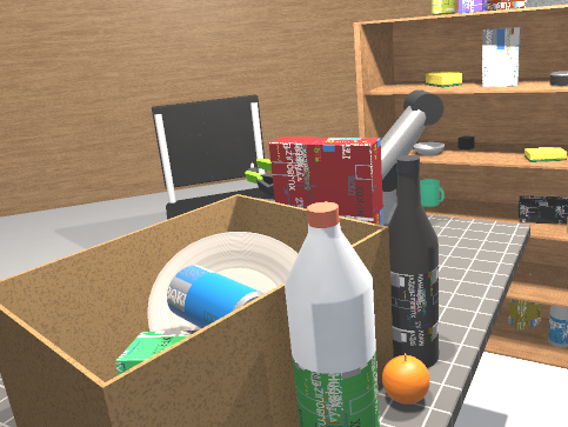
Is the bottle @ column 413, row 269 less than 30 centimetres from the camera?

no

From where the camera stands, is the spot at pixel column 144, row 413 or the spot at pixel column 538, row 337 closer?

The spot at pixel column 144, row 413 is closer.

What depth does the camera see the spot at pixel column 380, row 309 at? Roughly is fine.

Roughly 71 centimetres from the viewpoint.

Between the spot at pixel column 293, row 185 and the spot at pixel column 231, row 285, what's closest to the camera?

the spot at pixel column 231, row 285

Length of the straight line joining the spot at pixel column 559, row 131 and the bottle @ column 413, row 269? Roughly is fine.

My estimate is 128 centimetres.

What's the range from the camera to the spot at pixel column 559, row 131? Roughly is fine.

The camera is 170 centimetres from the spot at pixel column 559, row 131.

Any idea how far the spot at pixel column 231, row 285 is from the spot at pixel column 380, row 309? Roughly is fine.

Looks like 22 centimetres.

